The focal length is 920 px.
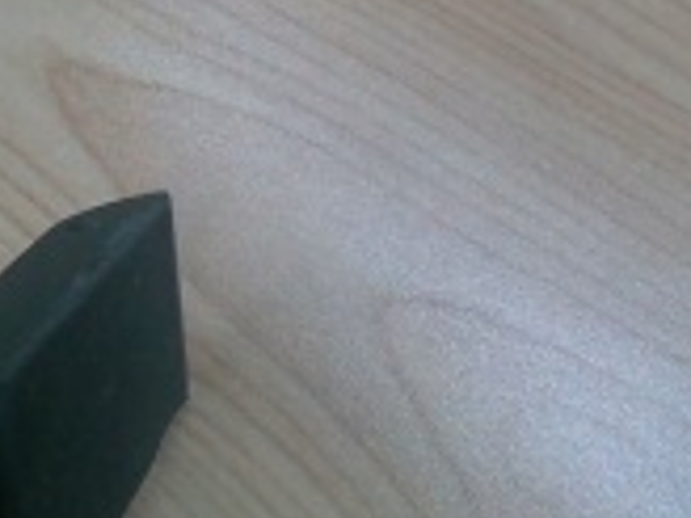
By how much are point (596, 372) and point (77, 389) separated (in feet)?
0.185

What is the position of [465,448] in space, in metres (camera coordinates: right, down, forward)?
(0.013, 0.020, 0.100)

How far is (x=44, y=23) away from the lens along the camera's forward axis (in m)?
0.131

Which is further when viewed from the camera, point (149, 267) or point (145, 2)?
point (145, 2)

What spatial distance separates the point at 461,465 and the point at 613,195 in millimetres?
38

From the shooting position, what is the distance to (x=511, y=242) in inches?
4.31

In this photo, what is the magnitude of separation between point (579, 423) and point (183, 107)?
0.212 ft

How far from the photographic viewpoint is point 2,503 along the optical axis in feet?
0.210

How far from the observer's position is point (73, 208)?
0.386 ft

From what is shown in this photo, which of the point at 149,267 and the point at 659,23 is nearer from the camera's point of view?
the point at 149,267

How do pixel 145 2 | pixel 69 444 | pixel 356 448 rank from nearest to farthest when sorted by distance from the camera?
pixel 69 444 → pixel 356 448 → pixel 145 2

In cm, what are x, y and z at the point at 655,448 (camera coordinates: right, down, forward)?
(3.4, 2.1, 9.8)

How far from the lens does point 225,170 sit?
0.387ft

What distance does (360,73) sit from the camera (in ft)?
0.401

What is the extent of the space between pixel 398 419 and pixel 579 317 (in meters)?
0.024

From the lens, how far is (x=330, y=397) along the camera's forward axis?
10.4 cm

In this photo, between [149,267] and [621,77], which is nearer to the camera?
[149,267]

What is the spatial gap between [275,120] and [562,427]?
5.3 centimetres

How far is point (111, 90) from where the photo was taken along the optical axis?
12.5 centimetres

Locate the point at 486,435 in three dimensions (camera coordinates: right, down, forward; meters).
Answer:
(0.016, 0.019, 0.100)

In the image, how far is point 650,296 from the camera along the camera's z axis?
0.105 meters

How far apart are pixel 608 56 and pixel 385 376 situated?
53 millimetres

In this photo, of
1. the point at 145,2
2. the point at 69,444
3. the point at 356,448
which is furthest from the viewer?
the point at 145,2
